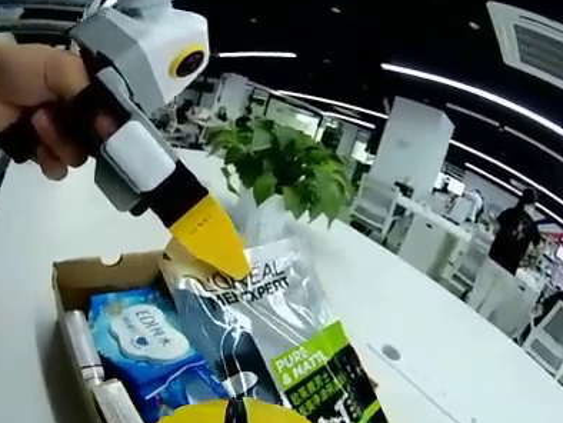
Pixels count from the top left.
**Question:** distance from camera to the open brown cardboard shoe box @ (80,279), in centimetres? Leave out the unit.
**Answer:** 29.6

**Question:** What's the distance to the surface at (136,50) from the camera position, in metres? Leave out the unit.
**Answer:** 0.129

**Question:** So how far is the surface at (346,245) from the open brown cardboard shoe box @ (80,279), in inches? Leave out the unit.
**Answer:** 32.1

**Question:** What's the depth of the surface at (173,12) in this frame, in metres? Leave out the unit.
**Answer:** 0.146

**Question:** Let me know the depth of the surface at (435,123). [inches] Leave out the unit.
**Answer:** 195.1

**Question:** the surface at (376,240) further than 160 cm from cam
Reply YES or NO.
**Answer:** YES

